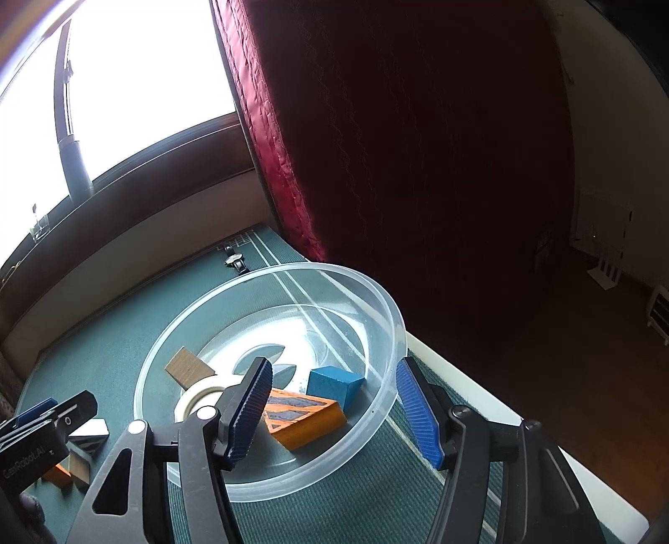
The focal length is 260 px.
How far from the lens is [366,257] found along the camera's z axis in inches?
14.72

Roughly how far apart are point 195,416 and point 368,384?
0.13 metres

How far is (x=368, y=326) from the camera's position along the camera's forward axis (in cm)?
21.1

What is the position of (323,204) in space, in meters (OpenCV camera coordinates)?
(-0.017, -0.117, 0.324)

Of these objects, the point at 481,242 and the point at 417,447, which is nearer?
the point at 417,447

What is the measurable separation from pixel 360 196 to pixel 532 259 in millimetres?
728

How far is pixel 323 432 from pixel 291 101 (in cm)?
34.4

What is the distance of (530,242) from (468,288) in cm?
36.7

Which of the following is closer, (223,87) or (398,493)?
(398,493)

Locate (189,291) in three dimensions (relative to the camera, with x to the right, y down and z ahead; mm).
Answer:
(-234, -5, 362)

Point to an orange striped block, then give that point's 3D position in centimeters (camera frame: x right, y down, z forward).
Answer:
(302, 418), at (-1.9, 6.9, 13.0)

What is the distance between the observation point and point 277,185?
0.39 m

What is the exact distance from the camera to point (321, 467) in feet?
0.34

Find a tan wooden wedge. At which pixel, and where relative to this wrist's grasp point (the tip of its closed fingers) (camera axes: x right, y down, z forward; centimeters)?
(188, 368), offset (-13.4, 3.0, 6.7)

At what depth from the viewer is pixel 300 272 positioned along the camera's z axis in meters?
0.27

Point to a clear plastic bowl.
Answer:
(376,293)

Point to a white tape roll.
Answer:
[196, 396]

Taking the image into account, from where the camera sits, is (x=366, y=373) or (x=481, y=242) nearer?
(x=366, y=373)

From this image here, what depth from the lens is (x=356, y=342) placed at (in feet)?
0.69

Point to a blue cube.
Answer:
[334,384]

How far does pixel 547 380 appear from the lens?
66.5 cm

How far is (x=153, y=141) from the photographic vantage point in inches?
18.04
